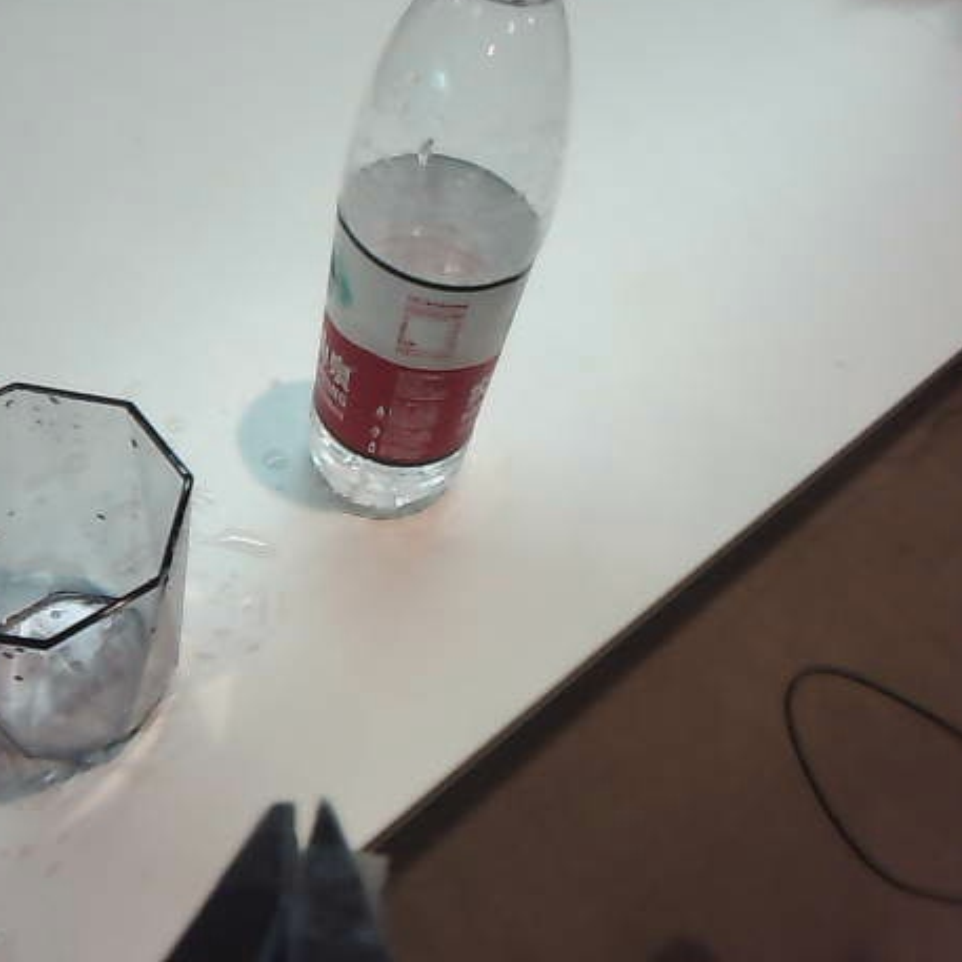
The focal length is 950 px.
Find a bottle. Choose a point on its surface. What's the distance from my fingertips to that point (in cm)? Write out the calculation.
Where the fingertips would meet: pixel (301, 842), depth ~ 9.5 cm
Bottle: pixel (449, 188), depth ~ 26.9 cm
Ahead = object depth - fingertip depth = 26.9 - 9.5 = 17.4 cm
Right of the fingertips ~ 2.5 cm
Down from the fingertips ~ -11.4 cm
Total distance = sqrt(ahead**2 + right**2 + down**2) = sqrt(17.4**2 + 2.5**2 + (-11.4)**2) = 21.0 cm
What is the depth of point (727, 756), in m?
1.09
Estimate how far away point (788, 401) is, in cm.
46.4
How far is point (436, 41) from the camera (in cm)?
25.0
